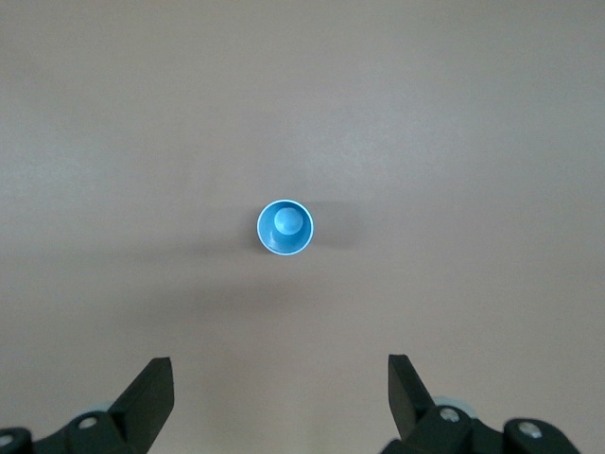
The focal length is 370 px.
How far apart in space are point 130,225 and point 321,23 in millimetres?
459

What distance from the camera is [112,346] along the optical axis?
648mm

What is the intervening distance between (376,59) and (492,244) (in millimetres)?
361

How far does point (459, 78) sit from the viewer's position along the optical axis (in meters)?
0.583

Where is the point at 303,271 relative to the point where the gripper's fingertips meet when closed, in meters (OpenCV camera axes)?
(0.009, 0.015, 0.464)

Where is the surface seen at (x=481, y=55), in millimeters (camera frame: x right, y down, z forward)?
(281, -275, 576)

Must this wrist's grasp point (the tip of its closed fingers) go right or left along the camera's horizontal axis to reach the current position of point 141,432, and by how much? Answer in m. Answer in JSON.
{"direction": "left", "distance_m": 0.044}

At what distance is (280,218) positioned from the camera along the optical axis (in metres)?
0.599

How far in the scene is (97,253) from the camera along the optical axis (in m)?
0.629

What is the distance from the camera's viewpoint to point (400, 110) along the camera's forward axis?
1.946 feet

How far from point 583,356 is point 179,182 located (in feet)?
2.497

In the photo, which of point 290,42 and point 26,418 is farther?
point 26,418

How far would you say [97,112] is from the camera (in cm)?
59.9

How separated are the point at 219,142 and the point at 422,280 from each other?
0.414 m

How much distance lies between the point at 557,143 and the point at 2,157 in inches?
36.36

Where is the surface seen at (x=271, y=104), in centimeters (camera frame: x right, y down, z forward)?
(-5.4, -20.2, 59.7)

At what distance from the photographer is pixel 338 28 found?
57.6 cm

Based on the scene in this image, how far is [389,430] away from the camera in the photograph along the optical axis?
0.653 metres

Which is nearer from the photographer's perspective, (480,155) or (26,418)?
(480,155)

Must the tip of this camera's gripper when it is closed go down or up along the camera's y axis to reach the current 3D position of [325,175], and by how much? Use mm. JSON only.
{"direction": "up", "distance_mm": 148}

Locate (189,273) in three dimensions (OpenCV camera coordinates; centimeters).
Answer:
(-20.0, 7.9, 63.2)

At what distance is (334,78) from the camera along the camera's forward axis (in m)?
0.588

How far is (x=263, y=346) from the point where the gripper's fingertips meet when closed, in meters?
0.505

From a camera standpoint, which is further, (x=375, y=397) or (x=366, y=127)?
(x=375, y=397)

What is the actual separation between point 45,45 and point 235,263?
1.536 feet
